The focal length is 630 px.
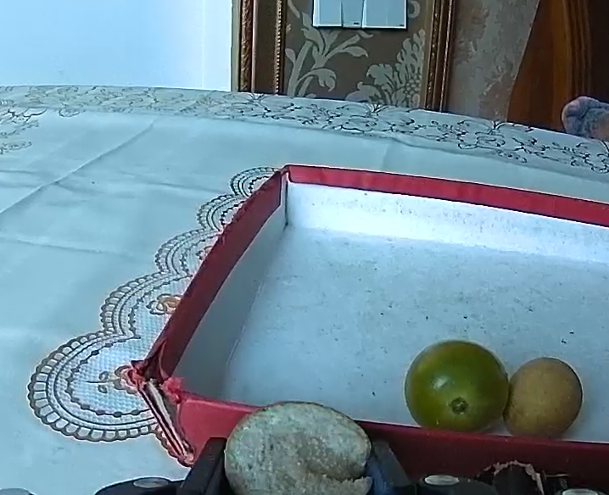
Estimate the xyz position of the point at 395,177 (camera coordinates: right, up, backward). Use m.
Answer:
(0.048, 0.038, -0.336)

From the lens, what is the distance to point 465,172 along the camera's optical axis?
18.34 inches

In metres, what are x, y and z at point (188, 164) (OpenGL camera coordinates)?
(-0.082, 0.060, -0.448)

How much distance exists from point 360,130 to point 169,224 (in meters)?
0.260

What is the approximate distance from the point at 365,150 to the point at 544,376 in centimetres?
31.3

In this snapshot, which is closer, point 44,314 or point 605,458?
point 605,458

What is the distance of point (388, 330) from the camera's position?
267mm

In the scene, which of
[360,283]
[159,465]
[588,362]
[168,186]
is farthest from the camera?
[168,186]

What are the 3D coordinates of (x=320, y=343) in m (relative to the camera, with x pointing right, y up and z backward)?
(0.006, -0.039, -0.255)

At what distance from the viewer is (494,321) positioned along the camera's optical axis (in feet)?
0.902

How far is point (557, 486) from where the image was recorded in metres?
0.148

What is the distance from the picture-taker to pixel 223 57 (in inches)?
35.04

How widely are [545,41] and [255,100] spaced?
2.576 ft

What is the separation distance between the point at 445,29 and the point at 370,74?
180 mm

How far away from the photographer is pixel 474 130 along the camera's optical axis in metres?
0.594

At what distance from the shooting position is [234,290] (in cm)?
26.1

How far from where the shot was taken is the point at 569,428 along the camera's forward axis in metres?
0.211

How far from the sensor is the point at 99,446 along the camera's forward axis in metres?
0.194

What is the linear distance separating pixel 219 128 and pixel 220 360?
33.5cm

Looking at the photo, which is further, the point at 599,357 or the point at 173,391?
the point at 599,357

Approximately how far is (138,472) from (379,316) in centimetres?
13.0

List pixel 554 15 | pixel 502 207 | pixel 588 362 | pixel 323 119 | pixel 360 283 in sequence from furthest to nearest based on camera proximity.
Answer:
pixel 554 15, pixel 323 119, pixel 502 207, pixel 360 283, pixel 588 362

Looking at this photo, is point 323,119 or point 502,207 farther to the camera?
point 323,119
